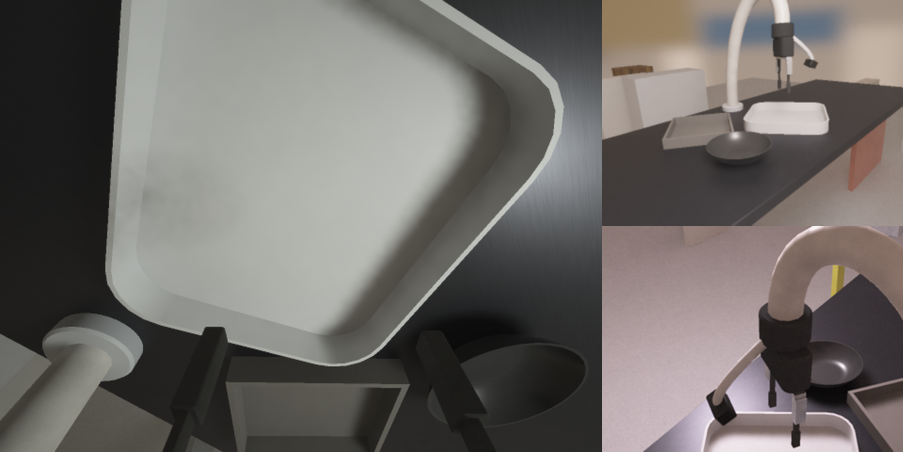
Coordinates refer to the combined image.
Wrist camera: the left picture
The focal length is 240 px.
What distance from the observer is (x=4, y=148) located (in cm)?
17.4

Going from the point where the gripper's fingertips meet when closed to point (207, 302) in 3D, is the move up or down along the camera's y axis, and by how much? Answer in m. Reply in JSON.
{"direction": "down", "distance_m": 0.027}

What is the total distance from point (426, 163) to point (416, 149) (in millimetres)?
14

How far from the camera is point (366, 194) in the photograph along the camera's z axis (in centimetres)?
19.2

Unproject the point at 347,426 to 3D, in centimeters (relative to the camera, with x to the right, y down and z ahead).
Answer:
(7.1, 30.4, 37.0)

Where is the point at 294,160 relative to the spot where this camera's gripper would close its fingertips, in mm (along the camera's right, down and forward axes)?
(-13, -97, 72)

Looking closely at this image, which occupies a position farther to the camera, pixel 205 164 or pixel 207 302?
pixel 207 302

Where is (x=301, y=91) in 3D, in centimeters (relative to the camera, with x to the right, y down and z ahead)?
(0.0, -8.7, 15.7)

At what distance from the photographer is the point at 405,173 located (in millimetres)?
184

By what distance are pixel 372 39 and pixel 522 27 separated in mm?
91

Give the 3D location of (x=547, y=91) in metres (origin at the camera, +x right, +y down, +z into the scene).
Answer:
(0.133, -0.073, 0.131)

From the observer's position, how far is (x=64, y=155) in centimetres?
17.7

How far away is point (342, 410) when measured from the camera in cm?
34.7

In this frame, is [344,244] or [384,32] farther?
[344,244]

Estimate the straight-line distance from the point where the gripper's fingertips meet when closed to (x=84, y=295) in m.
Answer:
0.26

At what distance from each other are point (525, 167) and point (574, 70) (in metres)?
0.07

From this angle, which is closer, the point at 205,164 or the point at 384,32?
the point at 384,32

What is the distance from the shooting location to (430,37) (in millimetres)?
142

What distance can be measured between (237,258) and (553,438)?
607 mm

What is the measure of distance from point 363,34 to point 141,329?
333 millimetres

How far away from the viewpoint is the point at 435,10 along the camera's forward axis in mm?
115

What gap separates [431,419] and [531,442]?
8.29 inches

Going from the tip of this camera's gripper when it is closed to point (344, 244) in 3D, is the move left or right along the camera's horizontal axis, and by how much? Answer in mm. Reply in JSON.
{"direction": "right", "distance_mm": 30}

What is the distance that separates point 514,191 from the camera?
15.9 centimetres

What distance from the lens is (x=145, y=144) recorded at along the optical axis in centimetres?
16.7
